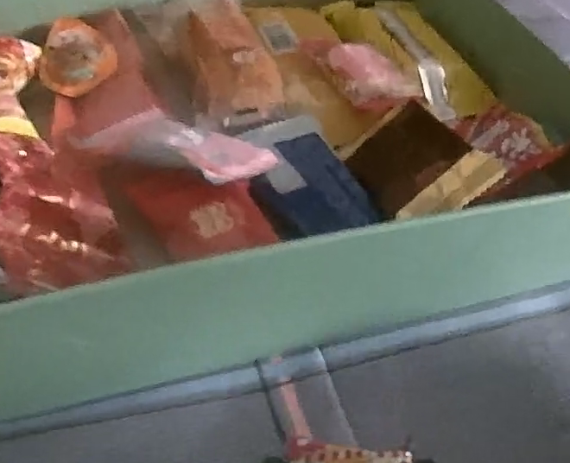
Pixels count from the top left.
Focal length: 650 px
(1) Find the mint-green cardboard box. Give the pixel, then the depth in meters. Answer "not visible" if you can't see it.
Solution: [163, 319], 0.185 m
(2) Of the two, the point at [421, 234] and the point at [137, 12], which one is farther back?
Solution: point at [137, 12]
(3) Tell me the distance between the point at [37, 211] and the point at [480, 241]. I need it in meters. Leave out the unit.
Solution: 0.157
